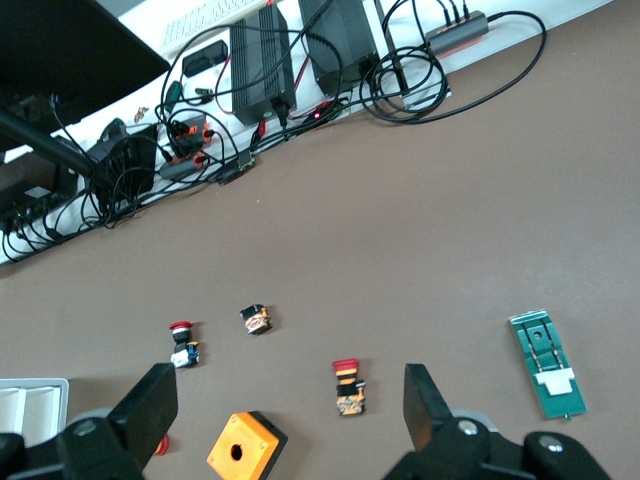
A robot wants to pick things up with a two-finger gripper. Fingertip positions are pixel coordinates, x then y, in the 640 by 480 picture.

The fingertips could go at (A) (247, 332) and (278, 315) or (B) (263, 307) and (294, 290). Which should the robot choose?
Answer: A

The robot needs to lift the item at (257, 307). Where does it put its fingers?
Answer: [[238, 323], [280, 307]]

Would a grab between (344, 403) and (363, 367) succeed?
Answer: No

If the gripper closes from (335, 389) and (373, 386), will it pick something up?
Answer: Yes

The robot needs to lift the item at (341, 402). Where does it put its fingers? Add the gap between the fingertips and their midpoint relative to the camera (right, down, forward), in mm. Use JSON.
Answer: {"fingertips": [[335, 387], [372, 383]], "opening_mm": 57, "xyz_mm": [45, 204, 559]}

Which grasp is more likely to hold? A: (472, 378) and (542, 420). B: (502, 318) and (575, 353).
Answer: B

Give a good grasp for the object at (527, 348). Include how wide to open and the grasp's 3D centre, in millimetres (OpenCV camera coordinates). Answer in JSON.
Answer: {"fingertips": [[517, 369], [574, 357]], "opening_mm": 64, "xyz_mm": [270, 144, 466]}

